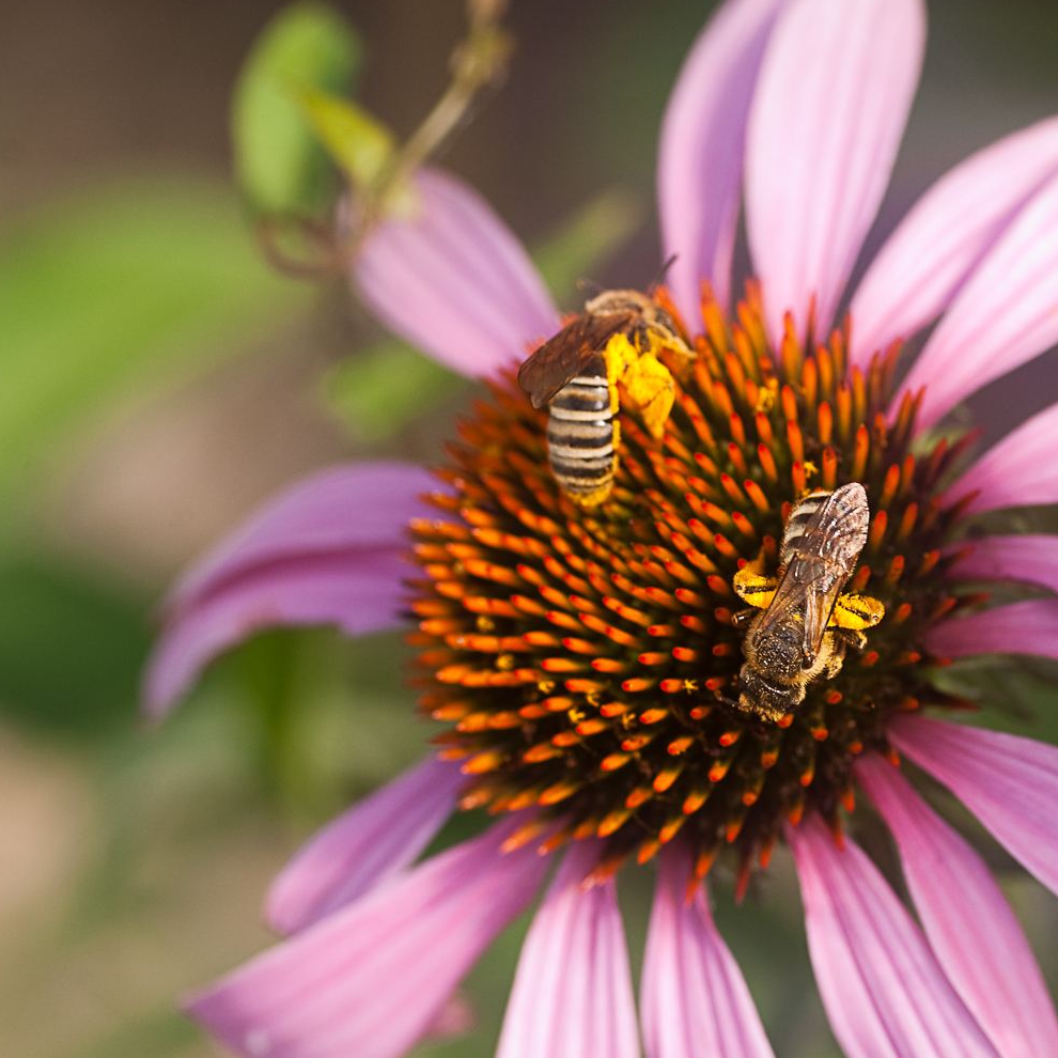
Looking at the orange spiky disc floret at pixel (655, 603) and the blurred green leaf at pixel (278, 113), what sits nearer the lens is the orange spiky disc floret.
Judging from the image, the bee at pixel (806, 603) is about 0.012 m long.
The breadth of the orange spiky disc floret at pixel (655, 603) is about 0.031 m.
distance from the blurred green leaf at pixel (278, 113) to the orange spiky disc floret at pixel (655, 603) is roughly 0.045 m
